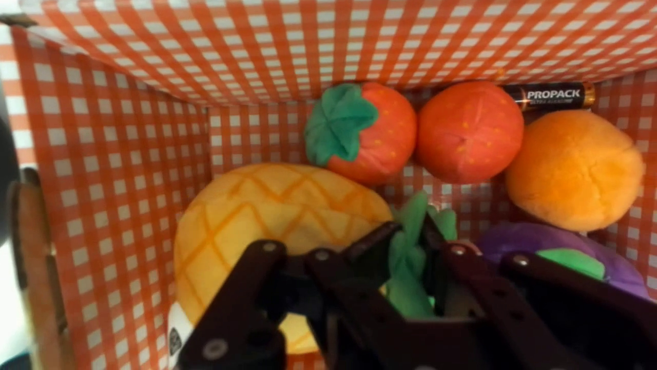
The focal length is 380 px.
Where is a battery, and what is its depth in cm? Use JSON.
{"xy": [554, 95], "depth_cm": 20.1}
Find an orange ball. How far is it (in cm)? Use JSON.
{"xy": [574, 172], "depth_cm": 18.1}
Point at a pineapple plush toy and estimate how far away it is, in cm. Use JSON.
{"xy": [277, 210], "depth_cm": 14.2}
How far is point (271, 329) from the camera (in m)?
0.091
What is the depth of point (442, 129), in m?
0.179
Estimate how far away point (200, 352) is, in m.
0.084
